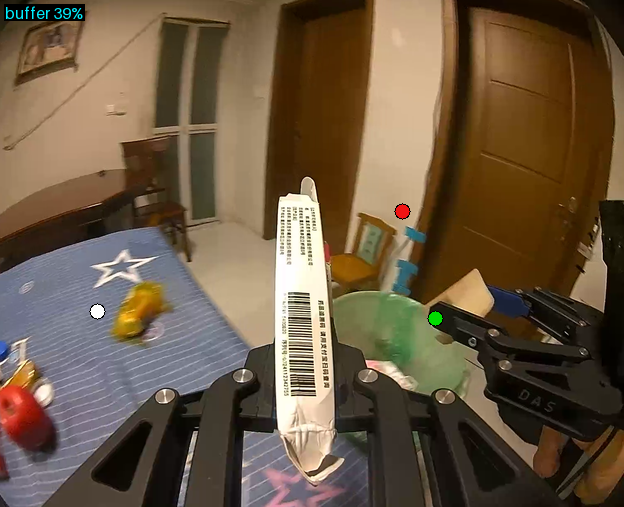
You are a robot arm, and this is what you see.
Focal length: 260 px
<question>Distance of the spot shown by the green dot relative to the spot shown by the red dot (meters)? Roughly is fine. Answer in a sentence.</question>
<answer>Measured in 3D, the distance from the spot shown by the red dot to the spot shown by the green dot is 1.2 metres.</answer>
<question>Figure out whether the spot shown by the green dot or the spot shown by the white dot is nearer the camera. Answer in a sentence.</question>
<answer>When the spot shown by the white dot and the spot shown by the green dot are compared by distance to the camera, the closer is the spot shown by the green dot.</answer>
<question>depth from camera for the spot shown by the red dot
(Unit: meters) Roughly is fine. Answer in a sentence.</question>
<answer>The camera sees the spot shown by the red dot at a depth of 1.2 metres.</answer>
